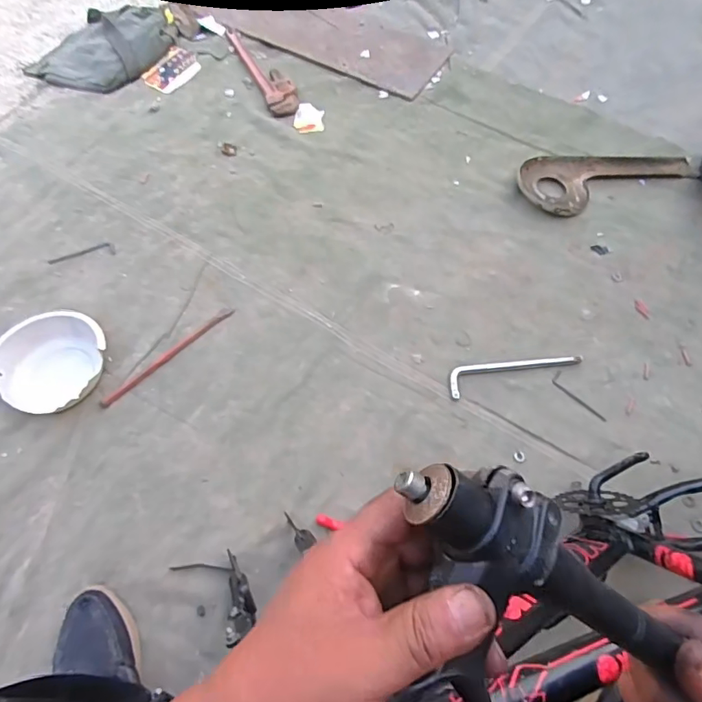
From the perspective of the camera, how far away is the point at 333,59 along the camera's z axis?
1238 mm

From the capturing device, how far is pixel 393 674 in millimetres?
179

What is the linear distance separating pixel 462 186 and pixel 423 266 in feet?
0.806

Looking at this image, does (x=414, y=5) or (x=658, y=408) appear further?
(x=414, y=5)

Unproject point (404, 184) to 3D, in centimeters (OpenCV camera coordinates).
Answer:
(11.8, -36.7, 106.4)

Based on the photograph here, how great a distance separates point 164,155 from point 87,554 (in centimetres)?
81.5

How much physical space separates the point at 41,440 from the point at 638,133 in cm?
143.5

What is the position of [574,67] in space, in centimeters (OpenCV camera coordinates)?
(59.3, -75.1, 127.7)

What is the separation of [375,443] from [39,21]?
4.649 feet

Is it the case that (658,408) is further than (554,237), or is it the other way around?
(554,237)

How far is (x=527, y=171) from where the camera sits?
1093 millimetres

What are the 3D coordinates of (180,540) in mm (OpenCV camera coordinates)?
(-256, 284, 723)

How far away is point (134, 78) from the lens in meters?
1.158

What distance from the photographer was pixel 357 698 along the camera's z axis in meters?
0.179

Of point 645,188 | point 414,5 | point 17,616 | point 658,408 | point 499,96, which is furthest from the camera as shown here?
point 414,5

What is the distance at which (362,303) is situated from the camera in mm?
931

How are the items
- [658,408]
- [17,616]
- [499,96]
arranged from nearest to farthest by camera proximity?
[17,616]
[658,408]
[499,96]

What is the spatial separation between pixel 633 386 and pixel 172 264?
2.911ft

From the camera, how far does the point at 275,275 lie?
94.4cm

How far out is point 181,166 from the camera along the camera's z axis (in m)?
1.057

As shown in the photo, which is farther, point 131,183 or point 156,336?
point 131,183

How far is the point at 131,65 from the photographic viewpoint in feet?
3.781

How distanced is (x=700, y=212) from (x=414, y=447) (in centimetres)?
83.4
